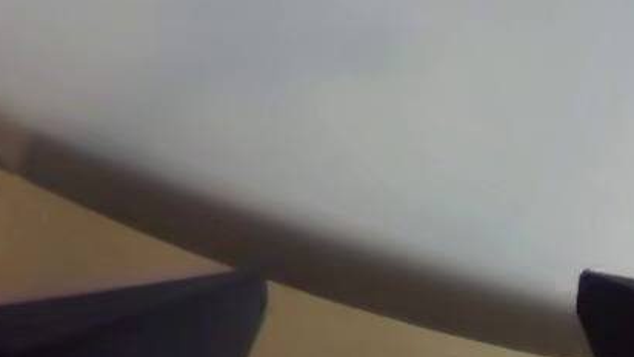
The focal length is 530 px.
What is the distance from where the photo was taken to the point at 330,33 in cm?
41.7

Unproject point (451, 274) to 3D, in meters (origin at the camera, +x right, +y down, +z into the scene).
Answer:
(0.156, 0.115, 0.604)

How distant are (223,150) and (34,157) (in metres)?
0.30

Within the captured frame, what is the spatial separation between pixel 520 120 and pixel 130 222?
1.647 feet

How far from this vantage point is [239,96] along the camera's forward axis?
0.49 m

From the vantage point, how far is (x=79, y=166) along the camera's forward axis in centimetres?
62.3

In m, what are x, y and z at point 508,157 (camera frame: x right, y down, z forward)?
(0.175, -0.018, 0.464)

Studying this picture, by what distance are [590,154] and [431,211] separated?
0.563ft

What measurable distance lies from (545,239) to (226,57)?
0.37 metres

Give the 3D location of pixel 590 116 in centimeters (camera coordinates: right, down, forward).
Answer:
(23.3, -5.3, 41.0)

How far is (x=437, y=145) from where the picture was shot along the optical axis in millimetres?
472

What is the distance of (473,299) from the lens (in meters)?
0.63

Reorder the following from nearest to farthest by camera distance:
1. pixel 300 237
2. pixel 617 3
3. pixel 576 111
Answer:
pixel 617 3 → pixel 576 111 → pixel 300 237

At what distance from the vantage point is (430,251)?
22.87 inches

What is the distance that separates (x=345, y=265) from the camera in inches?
24.91

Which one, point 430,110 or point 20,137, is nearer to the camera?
point 430,110

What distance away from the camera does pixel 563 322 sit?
25.01 inches

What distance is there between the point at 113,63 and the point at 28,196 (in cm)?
15.4

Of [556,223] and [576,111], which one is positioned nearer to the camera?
[576,111]

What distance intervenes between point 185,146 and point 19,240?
20.2 cm

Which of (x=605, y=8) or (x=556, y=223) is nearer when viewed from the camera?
(x=605, y=8)

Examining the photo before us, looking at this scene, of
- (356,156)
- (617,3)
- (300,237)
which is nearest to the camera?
(617,3)

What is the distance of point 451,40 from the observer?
39.5 centimetres
